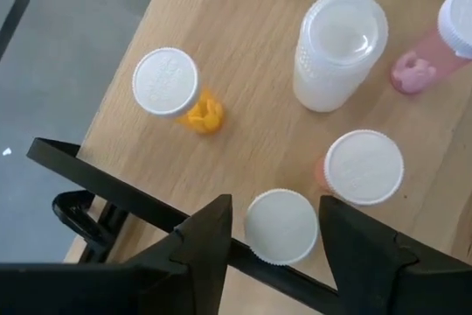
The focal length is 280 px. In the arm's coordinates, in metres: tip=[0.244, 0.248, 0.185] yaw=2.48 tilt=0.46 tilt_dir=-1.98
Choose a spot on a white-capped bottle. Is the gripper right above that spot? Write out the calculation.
White-capped bottle: at (279, 225)
Where the gripper would land: (281, 209)
Gap right in the picture ≈ 0.000 m
Gap up in the picture ≈ -0.005 m
Picture right, in the arm's axes = (cos(yaw), sin(yaw)) = (cos(2.48), sin(2.48)) = (-0.789, 0.614)
Picture up, in the arm's axes = (-sin(yaw), cos(yaw)) = (-0.614, -0.789)
Move = gap right · picture right + gap up · picture up = 0.000 · (-0.789, 0.614) + (-0.005) · (-0.614, -0.789) = (0.003, 0.004) m
Target = tip + move = (0.244, 0.248) + (0.003, 0.004) = (0.247, 0.252) m
Length of the move = √(0.003² + 0.004²) = 0.005 m
Lined up (within 0.02 m)? 0.005 < 0.02, so yes
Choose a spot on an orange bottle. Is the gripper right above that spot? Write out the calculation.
Orange bottle: at (174, 86)
Where the gripper would land: (281, 209)
Gap right in the picture ≈ -0.040 m
Gap up in the picture ≈ 0.047 m
Picture right, in the arm's axes = (cos(yaw), sin(yaw)) = (cos(2.48), sin(2.48)) = (-0.789, 0.614)
Picture up, in the arm's axes = (-sin(yaw), cos(yaw)) = (-0.614, -0.789)
Move = gap right · picture right + gap up · picture up = -0.040 · (-0.789, 0.614) + 0.047 · (-0.614, -0.789) = (0.003, -0.062) m
Target = tip + move = (0.244, 0.248) + (0.003, -0.062) = (0.247, 0.186) m
Length of the move = √(0.003² + (-0.062)²) = 0.062 m
Lined up (within 0.02 m)? 0.062 ≥ 0.02, so no
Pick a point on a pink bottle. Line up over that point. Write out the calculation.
Pink bottle: at (435, 58)
Where the gripper would land: (281, 209)
Gap right in the picture ≈ 0.068 m
Gap up in the picture ≈ 0.064 m
Picture right, in the arm's axes = (cos(yaw), sin(yaw)) = (cos(2.48), sin(2.48)) = (-0.789, 0.614)
Picture up, in the arm's axes = (-sin(yaw), cos(yaw)) = (-0.614, -0.789)
Move = gap right · picture right + gap up · picture up = 0.068 · (-0.789, 0.614) + 0.064 · (-0.614, -0.789) = (-0.093, -0.009) m
Target = tip + move = (0.244, 0.248) + (-0.093, -0.009) = (0.151, 0.239) m
Length of the move = √((-0.093)² + (-0.009)²) = 0.093 m
Lined up before moving (within 0.02 m)? 0.093 ≥ 0.02, so no
